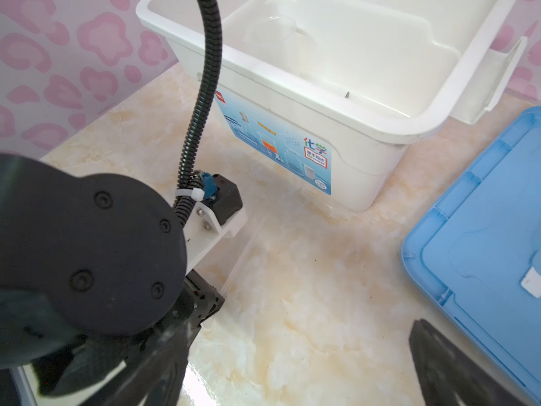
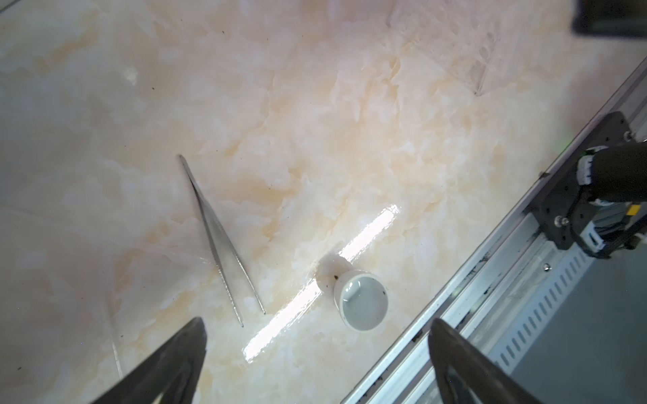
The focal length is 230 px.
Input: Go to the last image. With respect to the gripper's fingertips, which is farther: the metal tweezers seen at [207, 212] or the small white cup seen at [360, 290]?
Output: metal tweezers
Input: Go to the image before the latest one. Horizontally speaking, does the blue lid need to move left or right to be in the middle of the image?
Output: left
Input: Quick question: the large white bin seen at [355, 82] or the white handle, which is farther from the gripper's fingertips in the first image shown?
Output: large white bin
